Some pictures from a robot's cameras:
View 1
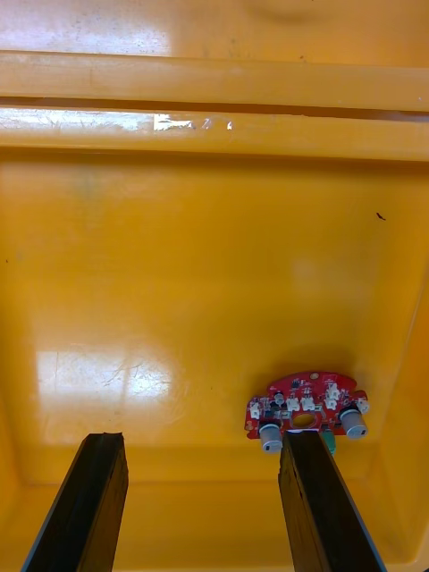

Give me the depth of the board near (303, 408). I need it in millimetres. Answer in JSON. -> {"estimate_mm": 258}
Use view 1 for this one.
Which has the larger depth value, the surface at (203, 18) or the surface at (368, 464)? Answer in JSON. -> {"estimate": "surface at (368, 464)"}
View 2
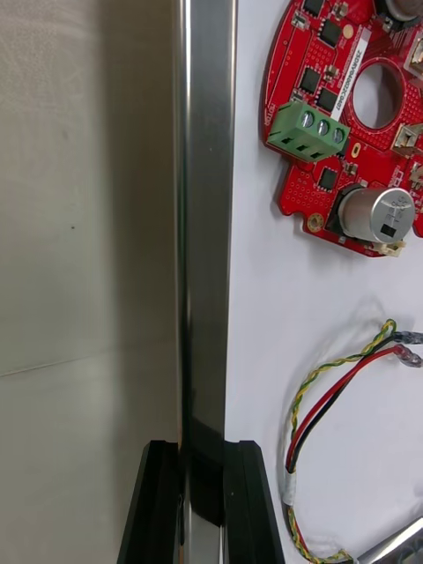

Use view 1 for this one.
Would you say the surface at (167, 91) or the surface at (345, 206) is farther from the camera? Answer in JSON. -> {"estimate": "surface at (345, 206)"}
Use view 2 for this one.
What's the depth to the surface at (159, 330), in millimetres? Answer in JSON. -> {"estimate_mm": 121}
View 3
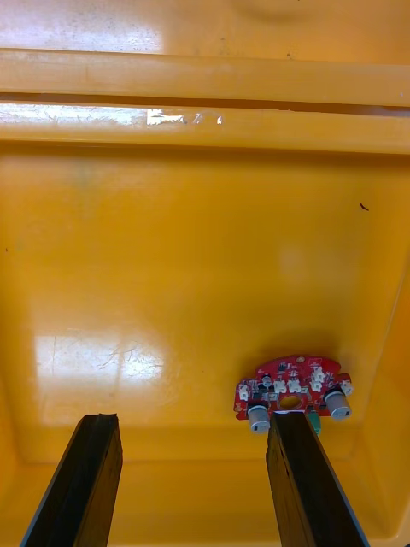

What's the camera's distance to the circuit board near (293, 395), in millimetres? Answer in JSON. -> {"estimate_mm": 259}
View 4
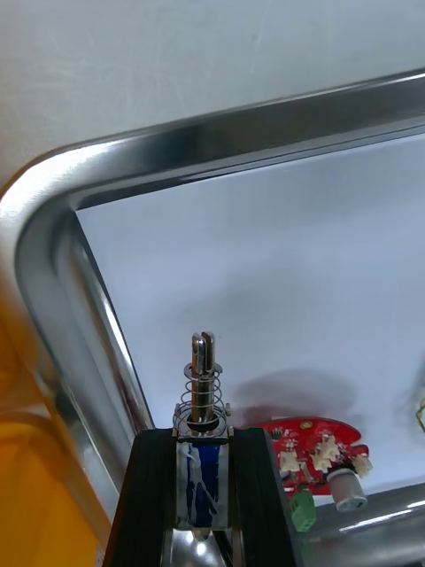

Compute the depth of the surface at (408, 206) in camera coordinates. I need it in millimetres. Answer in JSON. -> {"estimate_mm": 141}
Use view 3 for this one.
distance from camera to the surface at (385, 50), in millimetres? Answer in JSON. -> {"estimate_mm": 189}
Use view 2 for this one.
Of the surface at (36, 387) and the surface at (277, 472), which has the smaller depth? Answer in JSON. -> {"estimate": "surface at (36, 387)"}
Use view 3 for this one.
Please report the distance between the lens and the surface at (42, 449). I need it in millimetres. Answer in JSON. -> {"estimate_mm": 286}
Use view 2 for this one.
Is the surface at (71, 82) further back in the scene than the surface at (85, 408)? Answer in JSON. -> {"estimate": false}
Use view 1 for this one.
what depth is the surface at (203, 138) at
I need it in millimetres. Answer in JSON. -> {"estimate_mm": 141}
